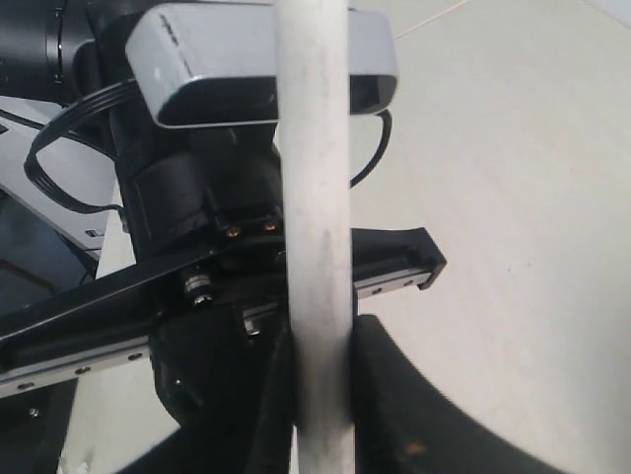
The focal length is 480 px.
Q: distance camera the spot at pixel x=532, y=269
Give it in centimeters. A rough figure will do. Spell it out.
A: Forty centimetres
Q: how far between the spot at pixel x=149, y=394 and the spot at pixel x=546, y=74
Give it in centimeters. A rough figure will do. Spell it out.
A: Fifty-four centimetres
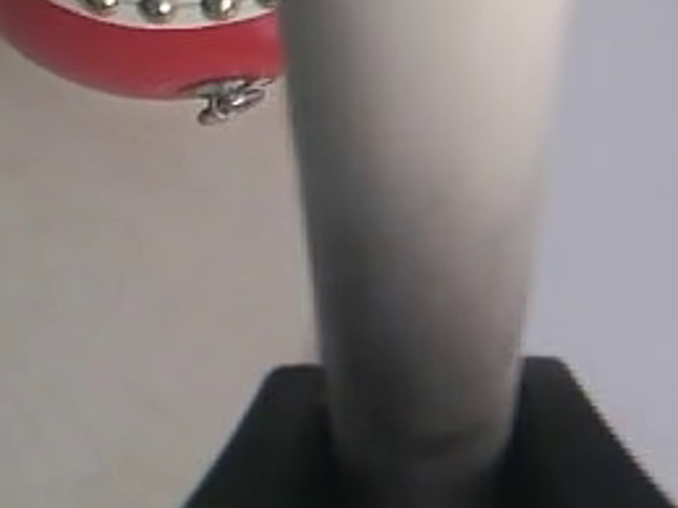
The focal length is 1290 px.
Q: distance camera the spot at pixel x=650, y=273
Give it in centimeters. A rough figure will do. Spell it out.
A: Forty-three centimetres
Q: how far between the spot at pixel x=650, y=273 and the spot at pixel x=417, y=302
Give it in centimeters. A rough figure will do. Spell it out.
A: Thirty-six centimetres
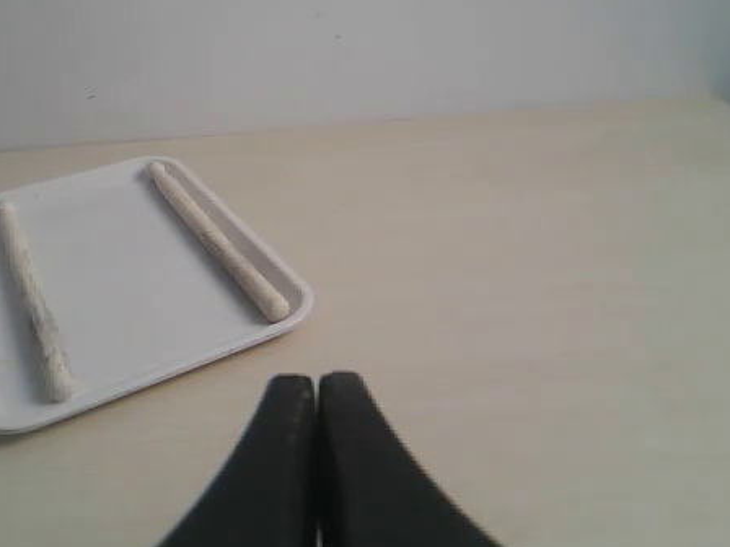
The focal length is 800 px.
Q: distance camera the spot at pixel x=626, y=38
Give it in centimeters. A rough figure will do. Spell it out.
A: Seventy-one centimetres
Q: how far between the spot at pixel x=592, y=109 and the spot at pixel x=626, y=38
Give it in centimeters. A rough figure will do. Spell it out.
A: Seven centimetres
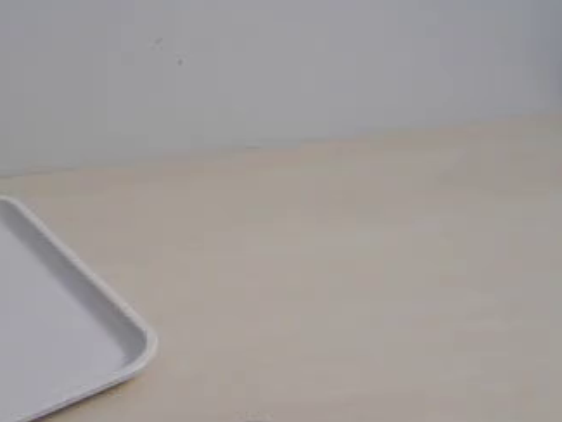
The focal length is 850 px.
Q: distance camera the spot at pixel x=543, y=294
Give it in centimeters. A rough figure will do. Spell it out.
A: Fifty-three centimetres
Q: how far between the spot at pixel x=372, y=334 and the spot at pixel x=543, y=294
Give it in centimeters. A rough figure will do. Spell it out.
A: Twelve centimetres
